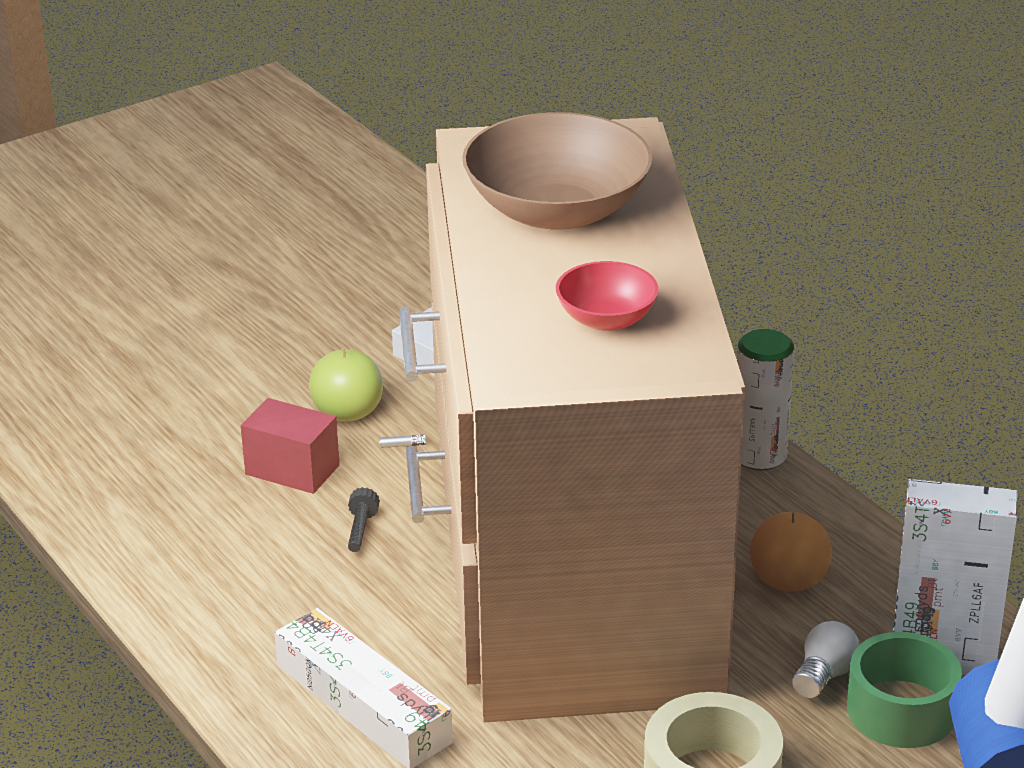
- closer to camera: the point at (4, 145) or the box located at (956, 567)? Reply in plain English.
- Comparing the point at (4, 145) with the box located at (956, 567), the nearer to the camera is the box located at (956, 567).
- closer to camera: the point at (1002, 543) or the point at (744, 463)? Reply in plain English.
- Comparing the point at (1002, 543) with the point at (744, 463), the nearer to the camera is the point at (1002, 543).
- closer to camera: the point at (676, 762) or the point at (304, 491)? Reply in plain English.
- Comparing the point at (676, 762) with the point at (304, 491), the nearer to the camera is the point at (676, 762).
- Give me the depth of the bolt located at (362, 510). Reply in plain English.
- The estimated depth of the bolt located at (362, 510) from the camera is 7.1 ft.
- Check: the point at (523, 133) nearer than 4 ft to camera? Answer yes or no.
- No.
- Depth of the point at (450, 172) from the viewer? Reply in plain English.
- The distance between the camera and the point at (450, 172) comes out to 6.8 ft.
